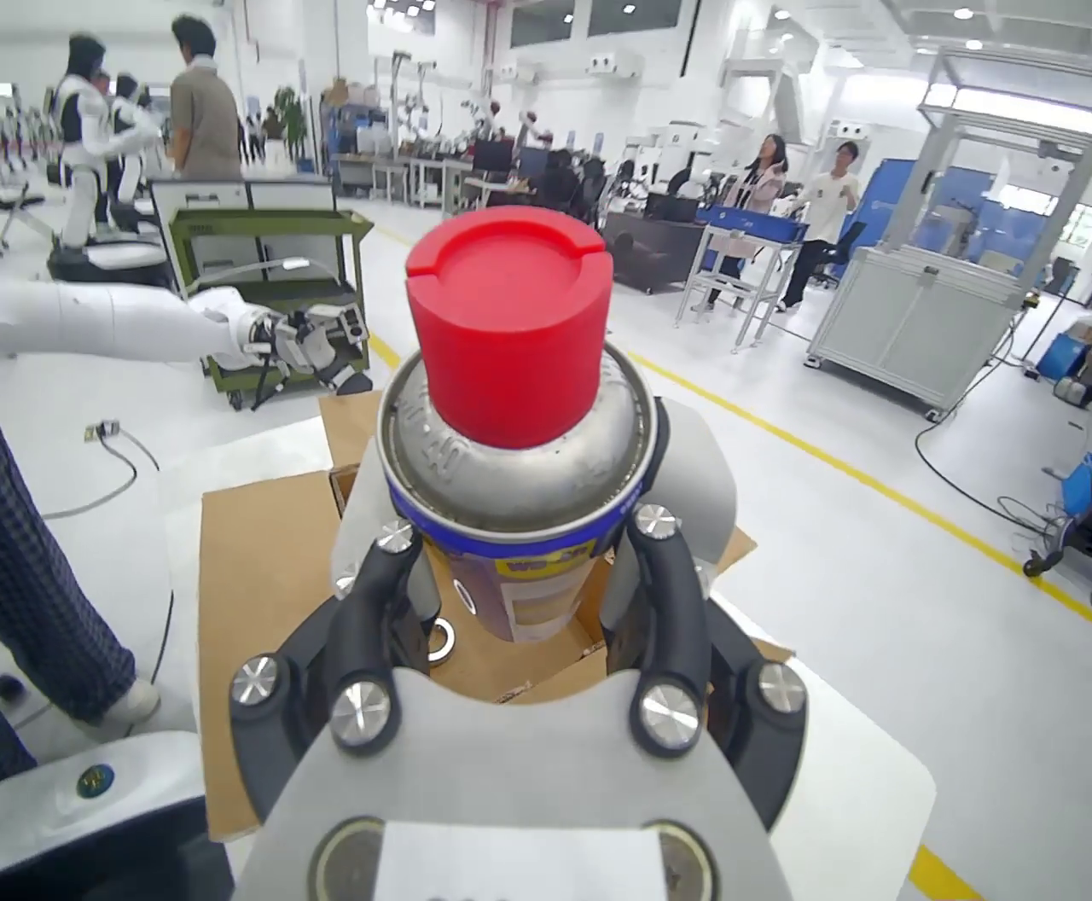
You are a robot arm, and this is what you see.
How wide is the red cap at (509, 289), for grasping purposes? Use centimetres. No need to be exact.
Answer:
3 cm
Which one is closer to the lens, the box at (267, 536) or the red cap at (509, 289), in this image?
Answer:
the red cap
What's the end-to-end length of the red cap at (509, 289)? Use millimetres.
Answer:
45 mm
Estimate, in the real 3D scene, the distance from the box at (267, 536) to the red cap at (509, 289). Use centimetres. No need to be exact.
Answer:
41 cm
